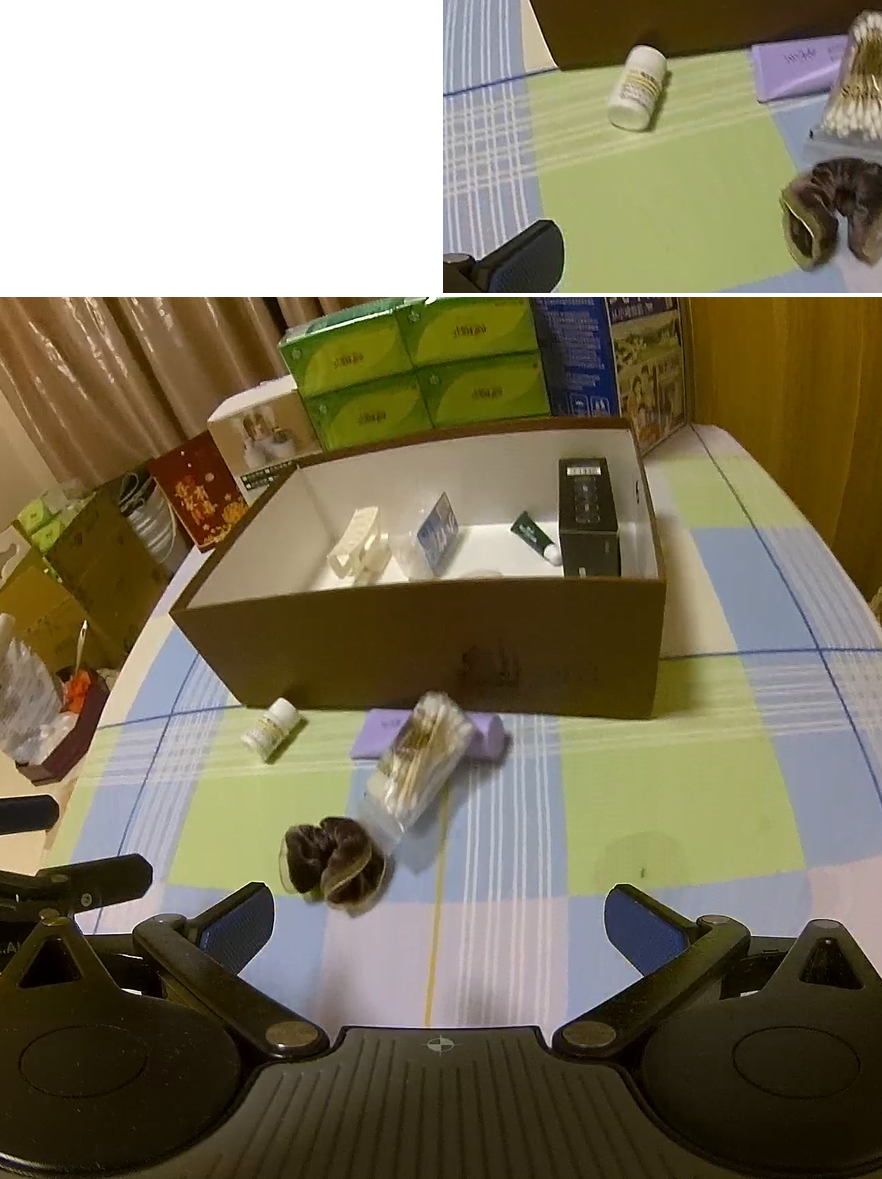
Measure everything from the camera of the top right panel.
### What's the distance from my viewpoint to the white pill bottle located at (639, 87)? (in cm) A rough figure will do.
Looks like 33 centimeters.

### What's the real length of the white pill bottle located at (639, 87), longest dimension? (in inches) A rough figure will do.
It measures roughly 2 inches.

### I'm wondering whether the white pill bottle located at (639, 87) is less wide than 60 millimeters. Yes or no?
yes

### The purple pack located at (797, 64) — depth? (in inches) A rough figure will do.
Around 14 inches.

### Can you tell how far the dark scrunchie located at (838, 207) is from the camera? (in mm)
It's roughly 282 millimeters from the lens.

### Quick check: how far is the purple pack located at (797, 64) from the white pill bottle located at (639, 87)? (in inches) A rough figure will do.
~4 inches

